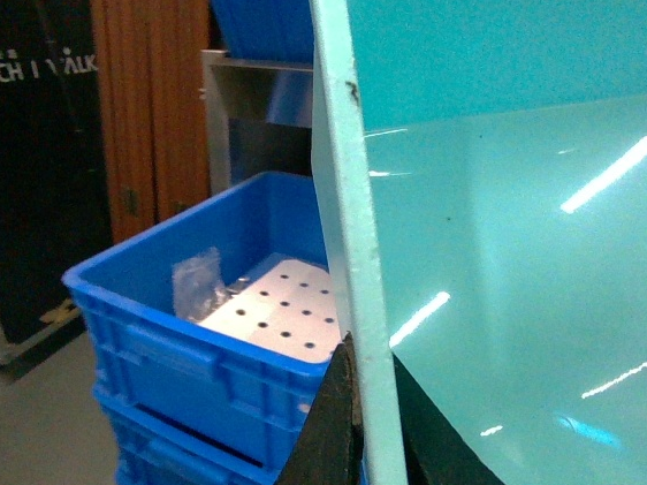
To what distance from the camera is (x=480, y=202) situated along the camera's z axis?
166 mm

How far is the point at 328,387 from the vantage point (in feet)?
0.265

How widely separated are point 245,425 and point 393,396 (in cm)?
40.7

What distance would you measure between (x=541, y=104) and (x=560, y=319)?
8.2 centimetres

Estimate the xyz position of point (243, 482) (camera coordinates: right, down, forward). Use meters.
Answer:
(-0.080, 0.240, 0.459)

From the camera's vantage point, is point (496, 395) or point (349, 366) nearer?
point (349, 366)

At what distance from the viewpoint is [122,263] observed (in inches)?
21.56

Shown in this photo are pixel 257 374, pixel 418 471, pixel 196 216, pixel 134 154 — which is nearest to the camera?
pixel 418 471

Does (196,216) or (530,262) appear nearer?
(530,262)

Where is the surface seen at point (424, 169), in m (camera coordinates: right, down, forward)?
(0.035, -0.026, 0.166)

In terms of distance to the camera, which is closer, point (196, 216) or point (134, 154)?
point (196, 216)

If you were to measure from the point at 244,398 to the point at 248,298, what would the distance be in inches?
10.80

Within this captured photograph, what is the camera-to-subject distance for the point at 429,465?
6.7 cm

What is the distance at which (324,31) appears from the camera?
0.196 ft

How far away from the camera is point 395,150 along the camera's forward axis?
16.7 centimetres

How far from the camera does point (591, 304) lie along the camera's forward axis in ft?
0.572

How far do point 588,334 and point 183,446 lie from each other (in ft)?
1.407

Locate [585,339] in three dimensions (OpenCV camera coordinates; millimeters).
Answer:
(98, 36, 175)

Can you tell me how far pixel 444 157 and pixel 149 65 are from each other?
970 millimetres

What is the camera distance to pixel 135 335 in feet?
1.421

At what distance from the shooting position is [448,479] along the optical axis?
0.213ft

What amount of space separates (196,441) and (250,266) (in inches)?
14.13

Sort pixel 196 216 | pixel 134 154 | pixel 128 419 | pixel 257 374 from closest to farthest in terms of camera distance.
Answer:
pixel 257 374, pixel 128 419, pixel 196 216, pixel 134 154
